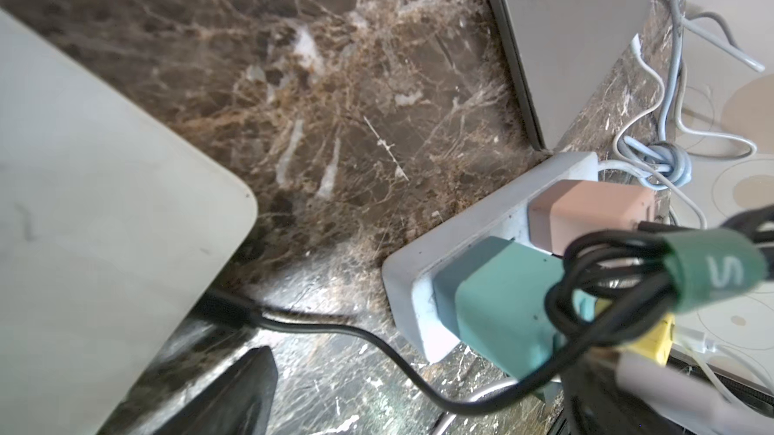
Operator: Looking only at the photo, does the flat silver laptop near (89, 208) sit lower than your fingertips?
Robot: No.
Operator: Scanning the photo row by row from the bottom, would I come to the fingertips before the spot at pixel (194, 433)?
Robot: No.
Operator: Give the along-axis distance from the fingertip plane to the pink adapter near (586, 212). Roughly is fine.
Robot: 6 centimeters.
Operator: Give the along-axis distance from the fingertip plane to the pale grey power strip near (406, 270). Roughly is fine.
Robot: 3 centimeters.
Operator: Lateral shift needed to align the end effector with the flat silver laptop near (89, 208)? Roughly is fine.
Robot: Left: 8 centimeters.
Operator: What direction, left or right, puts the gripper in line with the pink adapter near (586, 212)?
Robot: Right.
